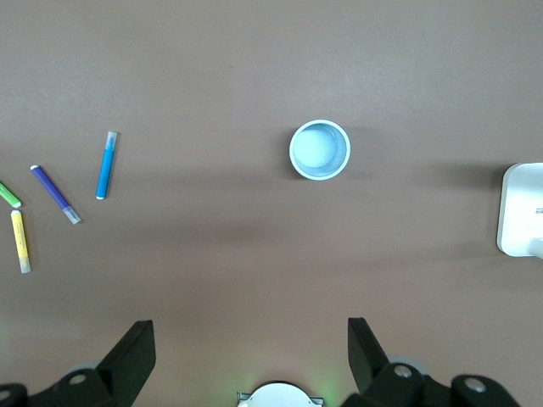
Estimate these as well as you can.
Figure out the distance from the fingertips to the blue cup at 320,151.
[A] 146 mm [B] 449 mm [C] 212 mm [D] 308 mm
[B]

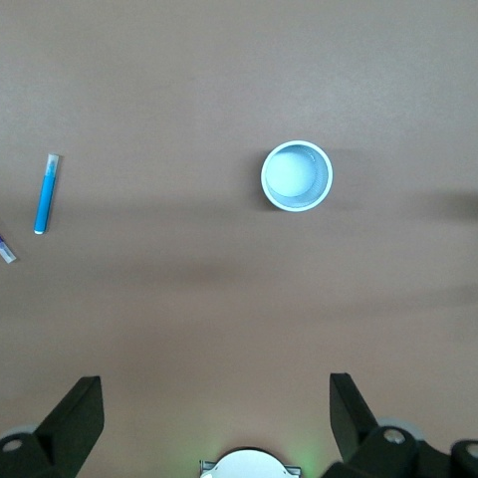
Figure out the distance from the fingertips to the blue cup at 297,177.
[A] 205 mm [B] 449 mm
[B]

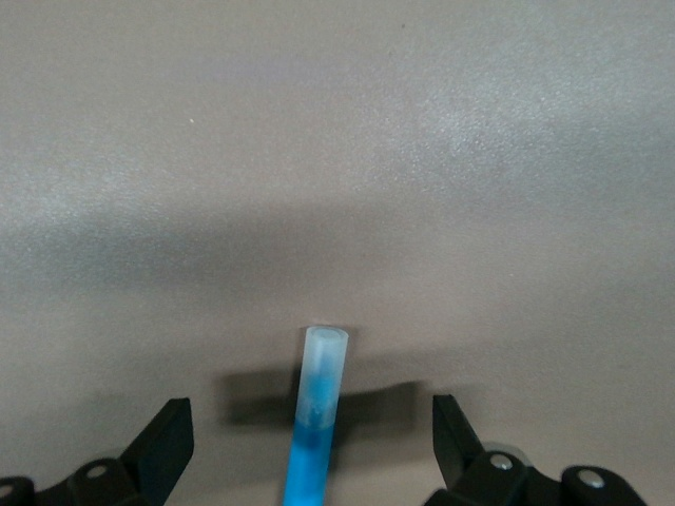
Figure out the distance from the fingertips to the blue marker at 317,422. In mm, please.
15 mm

